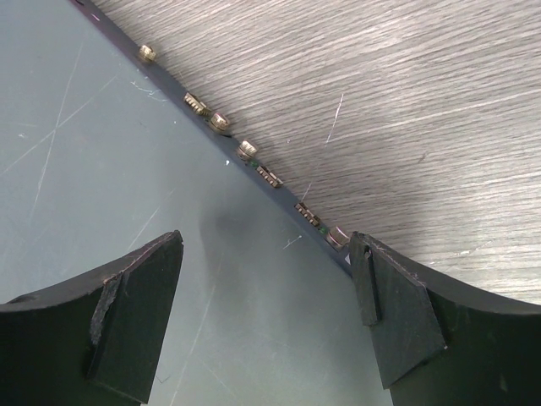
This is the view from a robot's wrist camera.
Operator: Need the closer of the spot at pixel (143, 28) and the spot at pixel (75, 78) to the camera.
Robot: Out of the spot at pixel (143, 28) and the spot at pixel (75, 78), closest to the camera is the spot at pixel (75, 78).
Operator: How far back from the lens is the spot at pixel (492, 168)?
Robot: Measured from the camera, the spot at pixel (492, 168) is 15.9 centimeters away.
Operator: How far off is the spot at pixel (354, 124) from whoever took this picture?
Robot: The spot at pixel (354, 124) is at a depth of 18.2 centimeters.
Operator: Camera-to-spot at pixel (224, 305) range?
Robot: The camera sees the spot at pixel (224, 305) at a depth of 17.0 centimeters.
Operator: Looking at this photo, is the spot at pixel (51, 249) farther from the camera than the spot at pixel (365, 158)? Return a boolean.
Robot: True
